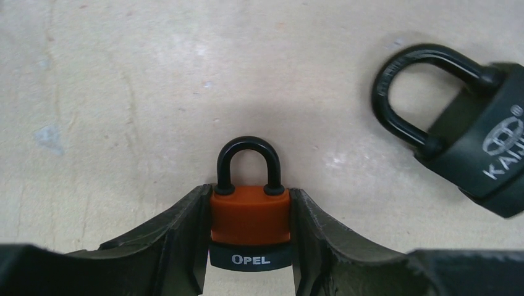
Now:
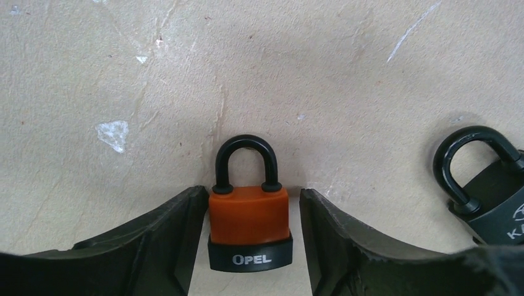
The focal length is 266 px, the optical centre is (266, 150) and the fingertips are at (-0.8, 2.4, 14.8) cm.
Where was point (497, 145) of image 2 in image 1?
[445, 64]
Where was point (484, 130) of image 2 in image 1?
[421, 49]
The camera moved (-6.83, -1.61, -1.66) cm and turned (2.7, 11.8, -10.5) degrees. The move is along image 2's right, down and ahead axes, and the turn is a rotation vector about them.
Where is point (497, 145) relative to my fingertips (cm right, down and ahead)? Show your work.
Match in image 1: (445, 64)
Lens distortion: small
With the camera's turn undone = (445, 64) rotated by (-2.7, -11.8, 10.5) degrees = (383, 111)
Shift in x = 383 - 497 = -114 px
Pixels from centre = 383 - 266 = 117 px
Depth = (focal length * move right - pixels from centre * move ahead) / shift = (266 * (-6.83) - 117 * (-1.66)) / (-114) = (-1816.78 - (-194.22)) / (-114) = -1622.56 / (-114) = 14.2 cm
Right of the camera ≈ 12.5 cm
Down from the camera ≈ -0.2 cm
Offset = (right, down, depth) - fingertips = (12.5, -0.2, 14.2) - (-0.8, 2.4, 14.8) = (13.3, -2.6, -0.6) cm
Between the fingers? no
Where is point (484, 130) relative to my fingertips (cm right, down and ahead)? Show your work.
Match in image 1: (421, 49)
Lens distortion: small
With the camera's turn undone = (421, 49) rotated by (-2.7, -11.8, 10.5) degrees = (366, 94)
Shift in x = 366 - 484 = -118 px
Pixels from centre = 366 - 266 = 100 px
Depth = (focal length * move right - pixels from centre * move ahead) / shift = (266 * (-6.83) - 100 * (-1.66)) / (-118) = (-1816.78 - (-166)) / (-118) = -1650.78 / (-118) = 14.0 cm
Right of the camera = (x - centre x) * depth / focal length = (484 - 266) * 14.0 / 266 = 11.5 cm
Down from the camera = (y - centre y) * depth / focal length = (130 - 150) * 14.0 / 266 = -1.1 cm
Offset = (right, down, depth) - fingertips = (11.5, -1.1, 14.0) - (-0.8, 2.4, 14.8) = (12.3, -3.5, -0.8) cm
Between the fingers? no
